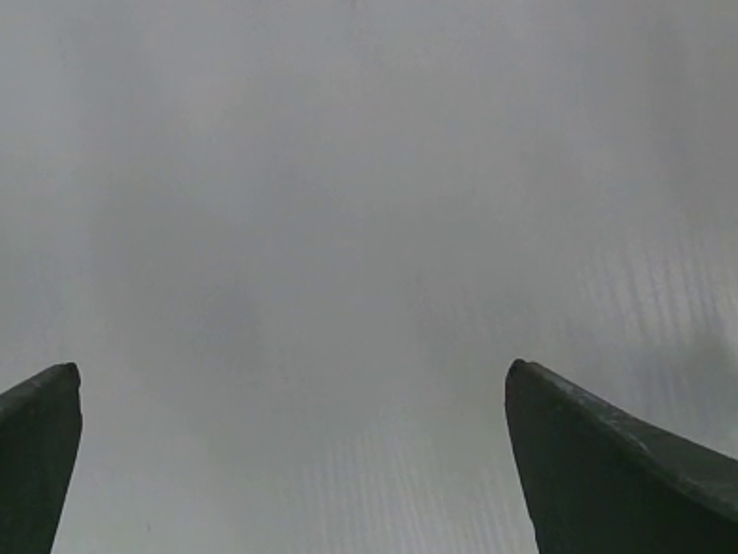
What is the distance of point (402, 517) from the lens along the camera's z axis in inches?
10.99

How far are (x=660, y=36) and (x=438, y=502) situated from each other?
0.645 ft

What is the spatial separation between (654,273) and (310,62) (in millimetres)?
154

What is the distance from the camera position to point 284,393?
0.278 m

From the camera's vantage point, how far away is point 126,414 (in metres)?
0.275

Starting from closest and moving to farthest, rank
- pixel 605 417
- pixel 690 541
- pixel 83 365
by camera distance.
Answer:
1. pixel 690 541
2. pixel 605 417
3. pixel 83 365

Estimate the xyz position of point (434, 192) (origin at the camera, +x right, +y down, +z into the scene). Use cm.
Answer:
(2.4, -3.3, 28.4)

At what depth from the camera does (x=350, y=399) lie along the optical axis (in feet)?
0.917

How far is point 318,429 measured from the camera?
27.9 cm

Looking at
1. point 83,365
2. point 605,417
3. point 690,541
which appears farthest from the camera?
point 83,365

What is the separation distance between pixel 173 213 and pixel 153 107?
0.042 m

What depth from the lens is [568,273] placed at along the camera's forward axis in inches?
11.25

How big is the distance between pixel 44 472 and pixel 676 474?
0.099m

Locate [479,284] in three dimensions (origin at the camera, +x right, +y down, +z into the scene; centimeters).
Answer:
(4.1, 0.2, 28.4)

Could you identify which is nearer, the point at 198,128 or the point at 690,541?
the point at 690,541

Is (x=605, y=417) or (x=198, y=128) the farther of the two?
(x=198, y=128)

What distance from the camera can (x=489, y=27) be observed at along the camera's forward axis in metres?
0.288

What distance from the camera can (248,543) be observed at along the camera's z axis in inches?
10.85

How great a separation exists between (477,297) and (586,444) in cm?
17.4

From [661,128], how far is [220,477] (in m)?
0.215

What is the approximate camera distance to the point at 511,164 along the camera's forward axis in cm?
28.6

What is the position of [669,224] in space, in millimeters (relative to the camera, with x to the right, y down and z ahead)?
(113, -20, 289)

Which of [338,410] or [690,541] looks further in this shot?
[338,410]
